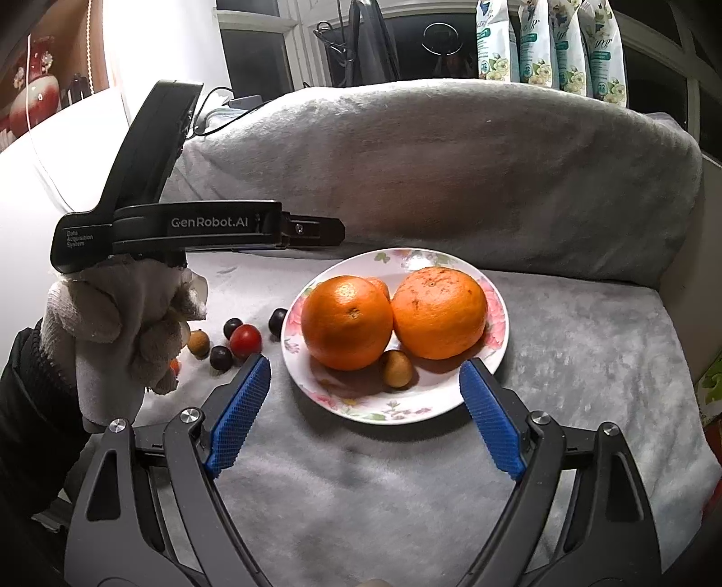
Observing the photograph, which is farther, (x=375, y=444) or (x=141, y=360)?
(x=375, y=444)

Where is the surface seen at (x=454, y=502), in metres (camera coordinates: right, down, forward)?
(0.054, 0.128, 0.119)

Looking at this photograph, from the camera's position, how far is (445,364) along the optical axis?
0.196 meters

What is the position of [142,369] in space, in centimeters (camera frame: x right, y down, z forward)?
(-12.6, 4.9, 11.7)

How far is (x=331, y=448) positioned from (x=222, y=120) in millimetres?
396

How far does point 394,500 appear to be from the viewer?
12.8cm

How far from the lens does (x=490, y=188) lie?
0.228 m

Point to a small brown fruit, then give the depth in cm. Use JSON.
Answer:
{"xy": [397, 368], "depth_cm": 18.2}

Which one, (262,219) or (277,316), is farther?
(277,316)

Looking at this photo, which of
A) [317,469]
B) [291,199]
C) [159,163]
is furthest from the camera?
[291,199]

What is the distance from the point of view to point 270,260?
1.200 feet

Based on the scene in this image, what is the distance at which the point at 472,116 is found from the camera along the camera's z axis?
0.193 metres

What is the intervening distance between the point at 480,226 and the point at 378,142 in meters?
0.130

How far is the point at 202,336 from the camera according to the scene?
0.244m

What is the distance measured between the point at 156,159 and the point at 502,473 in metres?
0.260

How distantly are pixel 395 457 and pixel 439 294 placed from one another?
11.1cm

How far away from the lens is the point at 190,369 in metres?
0.235

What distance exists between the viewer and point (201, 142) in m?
0.303
